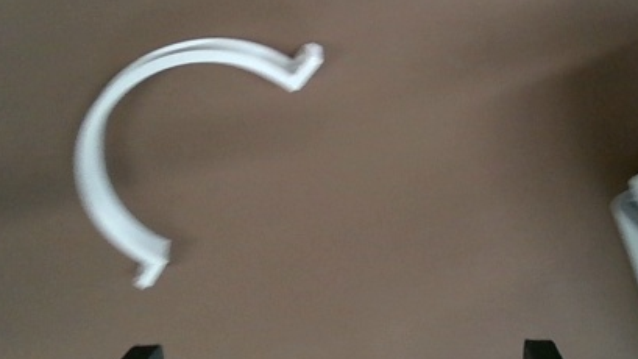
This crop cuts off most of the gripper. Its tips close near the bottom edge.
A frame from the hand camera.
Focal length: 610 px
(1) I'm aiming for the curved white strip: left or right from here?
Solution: Left.
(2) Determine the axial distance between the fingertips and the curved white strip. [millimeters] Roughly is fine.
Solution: 235 mm.
